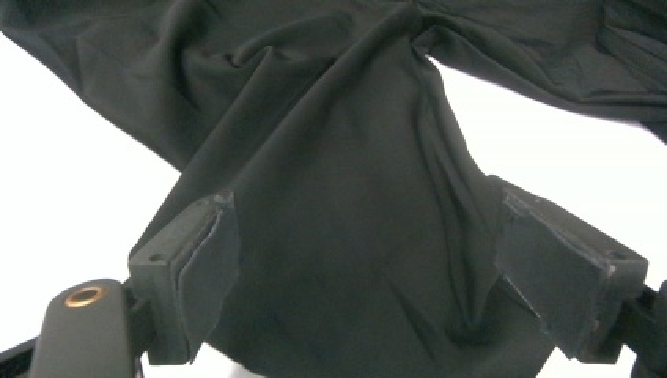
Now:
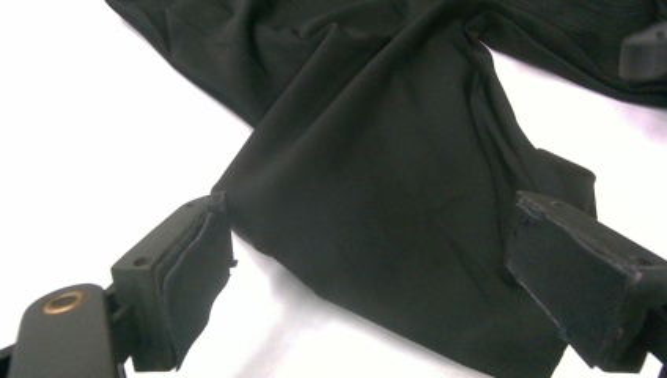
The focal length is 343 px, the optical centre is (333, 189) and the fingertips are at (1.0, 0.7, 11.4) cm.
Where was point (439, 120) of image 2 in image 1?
[384, 151]
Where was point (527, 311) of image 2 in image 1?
[484, 362]
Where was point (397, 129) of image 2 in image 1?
[338, 167]
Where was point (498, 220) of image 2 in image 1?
[449, 267]
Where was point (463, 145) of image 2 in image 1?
[410, 178]
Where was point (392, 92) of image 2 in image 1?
[333, 123]
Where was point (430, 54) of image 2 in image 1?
[376, 75]
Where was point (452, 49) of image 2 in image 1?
[399, 69]
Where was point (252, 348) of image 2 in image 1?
out of view
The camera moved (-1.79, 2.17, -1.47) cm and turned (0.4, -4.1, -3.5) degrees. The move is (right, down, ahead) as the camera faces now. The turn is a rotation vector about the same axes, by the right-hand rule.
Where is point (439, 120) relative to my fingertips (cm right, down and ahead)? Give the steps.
In image 1: (384, 151)
Lens distortion: small
Corrected for the turn = (384, 151) rotated by (-0.4, 4.1, 3.5) degrees = (412, 157)
Parallax in y = 157 - 120 = 37 px
Pixels from centre = 157 - 189 = -32 px
Depth = (focal length * move down - pixels from centre * move ahead) / parallax = (343 * 2.17 - (-32) * (-1.47)) / 37 = (744.31 - 47.04) / 37 = 697.27 / 37 = 18.8 cm
Right of the camera = (x - centre x) * depth / focal length = (439 - 333) * 18.8 / 343 = 5.8 cm
Down from the camera = (y - centre y) * depth / focal length = (120 - 189) * 18.8 / 343 = -3.8 cm
Offset = (right, down, depth) - fingertips = (5.8, -3.8, 18.8) - (1.0, 0.7, 11.4) = (4.8, -4.5, 7.4) cm
Is that point where the fingertips would close? no
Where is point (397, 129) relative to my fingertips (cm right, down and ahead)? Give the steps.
In image 1: (338, 167)
Lens distortion: small
Corrected for the turn = (338, 167) rotated by (-0.4, 4.1, 3.5) degrees = (364, 170)
Parallax in y = 170 - 129 = 41 px
Pixels from centre = 170 - 189 = -19 px
Depth = (focal length * move down - pixels from centre * move ahead) / parallax = (343 * 2.17 - (-19) * (-1.47)) / 41 = (744.31 - 27.93) / 41 = 716.38 / 41 = 17.5 cm
Right of the camera = (x - centre x) * depth / focal length = (397 - 333) * 17.5 / 343 = 3.3 cm
Down from the camera = (y - centre y) * depth / focal length = (129 - 189) * 17.5 / 343 = -3.1 cm
Offset = (right, down, depth) - fingertips = (3.3, -3.1, 17.5) - (1.0, 0.7, 11.4) = (2.3, -3.8, 6.1) cm
Is that point where the fingertips would close? no
